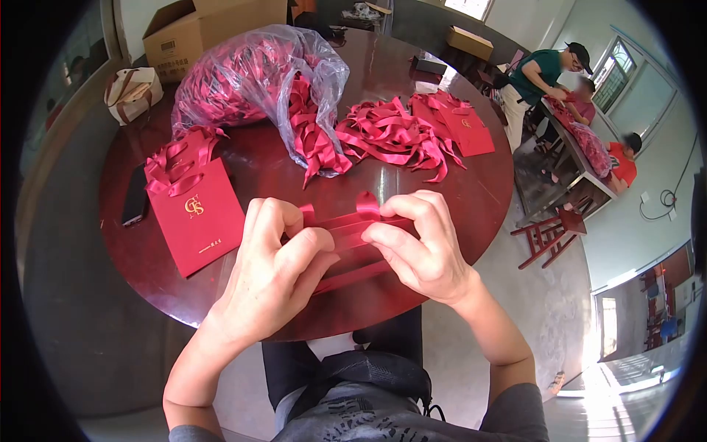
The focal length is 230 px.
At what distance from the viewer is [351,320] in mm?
292

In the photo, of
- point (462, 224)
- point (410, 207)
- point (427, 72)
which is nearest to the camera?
point (410, 207)

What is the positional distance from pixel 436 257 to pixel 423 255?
13mm

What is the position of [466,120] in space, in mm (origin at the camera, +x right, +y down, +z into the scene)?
(273, -273, 511)

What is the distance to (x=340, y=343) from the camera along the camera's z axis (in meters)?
0.95

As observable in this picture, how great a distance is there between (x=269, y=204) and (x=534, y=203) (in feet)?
6.40

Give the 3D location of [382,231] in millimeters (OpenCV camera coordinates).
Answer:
(16, 6, 185)

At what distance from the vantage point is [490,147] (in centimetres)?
52.1

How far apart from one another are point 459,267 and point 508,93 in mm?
1614

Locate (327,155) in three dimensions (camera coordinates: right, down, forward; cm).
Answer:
(-6.1, -11.8, 37.1)

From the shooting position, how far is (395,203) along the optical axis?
0.18 meters

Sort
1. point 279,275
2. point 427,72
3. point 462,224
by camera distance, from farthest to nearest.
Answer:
1. point 427,72
2. point 462,224
3. point 279,275

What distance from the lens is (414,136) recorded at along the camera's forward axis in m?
0.42

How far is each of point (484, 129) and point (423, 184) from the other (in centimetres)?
30.9

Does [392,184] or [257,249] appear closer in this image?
[257,249]

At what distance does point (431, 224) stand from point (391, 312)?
0.589ft

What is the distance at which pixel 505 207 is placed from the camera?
0.44 meters

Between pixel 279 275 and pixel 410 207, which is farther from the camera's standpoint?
pixel 410 207

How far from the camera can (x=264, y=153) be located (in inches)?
17.56

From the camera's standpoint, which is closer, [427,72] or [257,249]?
[257,249]

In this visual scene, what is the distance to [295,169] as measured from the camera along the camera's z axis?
0.40 meters

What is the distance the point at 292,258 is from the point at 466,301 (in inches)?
7.37

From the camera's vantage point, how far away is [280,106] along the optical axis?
319mm
